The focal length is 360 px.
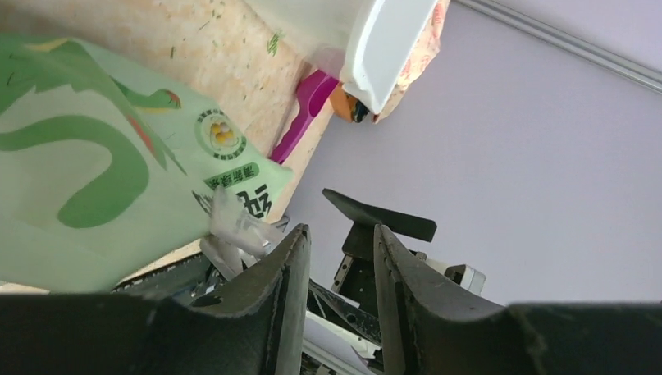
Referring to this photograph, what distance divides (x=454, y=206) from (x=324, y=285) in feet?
1.39

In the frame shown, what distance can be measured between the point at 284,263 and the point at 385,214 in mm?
286

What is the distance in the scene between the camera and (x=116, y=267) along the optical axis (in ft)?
0.50

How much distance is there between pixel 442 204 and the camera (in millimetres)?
940

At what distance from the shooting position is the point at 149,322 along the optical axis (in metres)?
0.03

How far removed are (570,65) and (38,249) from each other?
1.07 metres

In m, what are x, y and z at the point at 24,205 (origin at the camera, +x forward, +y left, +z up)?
(0.139, 0.119, -0.007)

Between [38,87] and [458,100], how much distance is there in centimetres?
91.3

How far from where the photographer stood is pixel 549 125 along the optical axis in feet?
2.89

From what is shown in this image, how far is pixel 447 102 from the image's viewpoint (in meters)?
0.93

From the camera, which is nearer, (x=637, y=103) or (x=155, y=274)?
(x=155, y=274)

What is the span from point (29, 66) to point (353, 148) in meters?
0.84

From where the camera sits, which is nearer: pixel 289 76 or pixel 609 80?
pixel 289 76

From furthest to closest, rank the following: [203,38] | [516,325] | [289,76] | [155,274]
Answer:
[289,76]
[155,274]
[203,38]
[516,325]

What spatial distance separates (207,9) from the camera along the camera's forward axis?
31.4cm

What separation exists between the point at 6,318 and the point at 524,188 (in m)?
1.02

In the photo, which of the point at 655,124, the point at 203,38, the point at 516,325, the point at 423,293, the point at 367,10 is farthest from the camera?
the point at 655,124

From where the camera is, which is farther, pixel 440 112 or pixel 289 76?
pixel 440 112

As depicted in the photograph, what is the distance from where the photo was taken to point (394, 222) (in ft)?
1.23

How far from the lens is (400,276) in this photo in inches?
3.58

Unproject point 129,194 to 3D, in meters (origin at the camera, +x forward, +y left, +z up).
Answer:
(0.161, 0.091, -0.003)

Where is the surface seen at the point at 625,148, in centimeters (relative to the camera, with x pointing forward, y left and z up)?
(85.1, -73.5, 9.6)

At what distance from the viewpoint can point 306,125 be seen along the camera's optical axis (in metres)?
0.61
